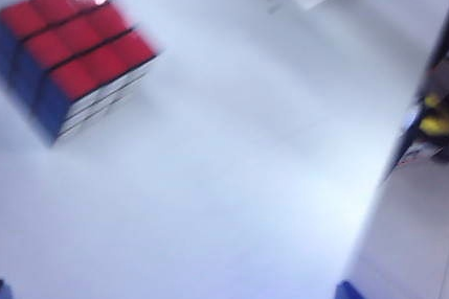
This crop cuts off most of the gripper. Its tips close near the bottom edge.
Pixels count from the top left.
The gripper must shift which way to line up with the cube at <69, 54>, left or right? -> left
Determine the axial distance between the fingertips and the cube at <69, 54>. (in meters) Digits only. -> 0.143
